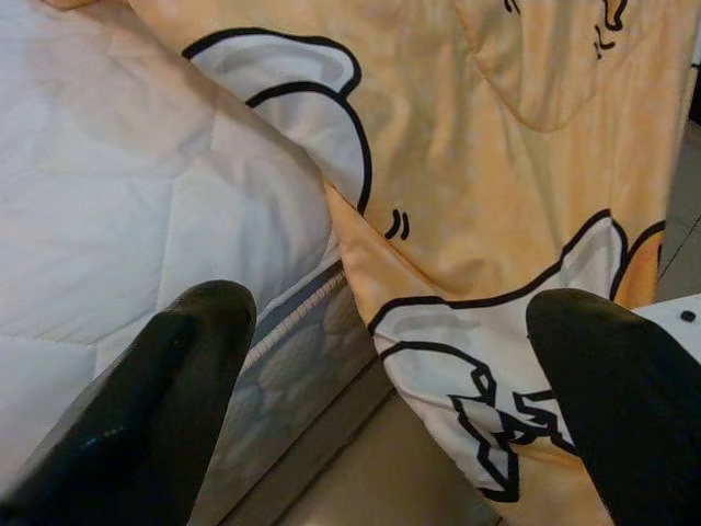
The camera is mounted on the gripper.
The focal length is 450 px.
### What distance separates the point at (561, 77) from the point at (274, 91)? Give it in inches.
~10.4 inches.

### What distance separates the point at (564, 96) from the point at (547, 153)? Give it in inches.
~2.5 inches.

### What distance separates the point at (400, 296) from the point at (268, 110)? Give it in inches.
~5.6 inches.

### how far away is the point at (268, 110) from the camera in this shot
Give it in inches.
~10.5 inches.

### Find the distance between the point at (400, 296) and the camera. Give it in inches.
~11.7 inches.

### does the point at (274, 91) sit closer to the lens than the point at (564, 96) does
Yes.

